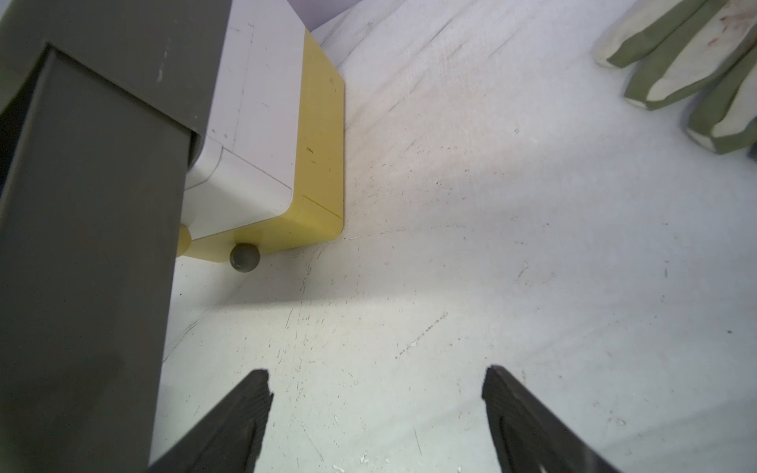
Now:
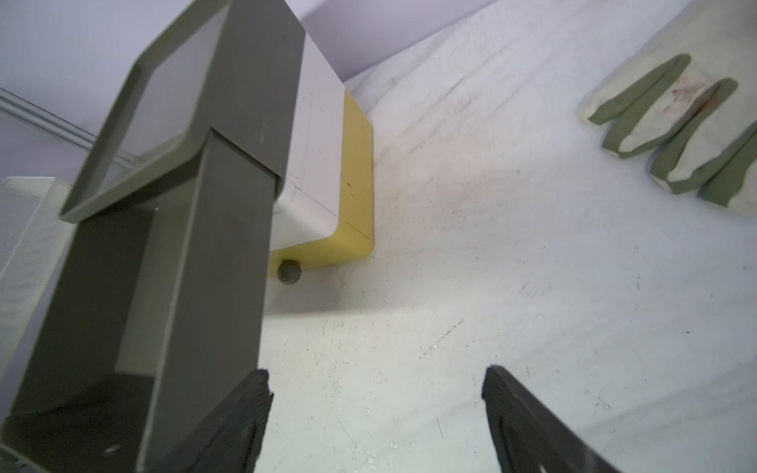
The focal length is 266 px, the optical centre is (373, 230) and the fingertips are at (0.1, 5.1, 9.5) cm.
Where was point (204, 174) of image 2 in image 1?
[37, 108]
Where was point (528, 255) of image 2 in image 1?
[527, 235]
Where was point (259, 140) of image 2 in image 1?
[156, 78]
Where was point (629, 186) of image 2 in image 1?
[658, 144]
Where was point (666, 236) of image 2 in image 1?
[704, 208]
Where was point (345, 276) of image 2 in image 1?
[312, 260]
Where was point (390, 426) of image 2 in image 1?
[361, 437]
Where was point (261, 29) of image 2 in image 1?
out of view
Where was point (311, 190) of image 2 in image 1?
[250, 155]
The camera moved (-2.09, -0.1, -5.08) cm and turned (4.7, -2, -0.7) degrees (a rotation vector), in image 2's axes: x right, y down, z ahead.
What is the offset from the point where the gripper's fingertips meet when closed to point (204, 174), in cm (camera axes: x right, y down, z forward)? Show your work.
Match in image 1: (37, 108)
Lens distortion: small
Corrected for the turn = (37, 108) rotated by (-4.7, 2, 0.7) degrees = (72, 134)
Parallax in x = 72 − 204 = -132 px
Pixels from centre = 72 − 373 = -301 px
Depth = (focal length × move right − pixels from centre × move ahead) ÷ parallax = (266 × (-2.09) − (-301) × (-5.08)) ÷ (-132) = (-555.94 − 1529.08) ÷ (-132) = -2085.02 ÷ (-132) = 15.8 cm
Right of the camera ≈ -10.1 cm
Down from the camera ≈ -3.1 cm
From the fingertips = (right, down, depth) − fingertips = (-10.1, -3.1, 15.8) − (0.1, 5.1, 9.5) = (-10.2, -8.2, 6.3) cm
Is that point where the fingertips would close? no
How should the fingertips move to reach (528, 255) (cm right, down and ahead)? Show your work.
Match in image 1: (527, 235)
Lens distortion: small
Corrected for the turn = (527, 235) rotated by (-4.7, 2, 0.7) degrees = (540, 259)
Parallax in x = 540 − 528 = 12 px
Pixels from centre = 540 − 373 = 167 px
Depth = (focal length × move right − pixels from centre × move ahead) ÷ parallax = (266 × (-2.09) − 167 × (-5.08)) ÷ 12 = (-555.94 − (-848.36)) ÷ 12 = 292.42 ÷ 12 = 24.4 cm
Right of the camera ≈ 14.3 cm
Down from the camera ≈ 2.1 cm
From the fingertips = (right, down, depth) − fingertips = (14.3, 2.1, 24.4) − (0.1, 5.1, 9.5) = (14.2, -3.0, 14.9) cm
Is that point where the fingertips would close? no
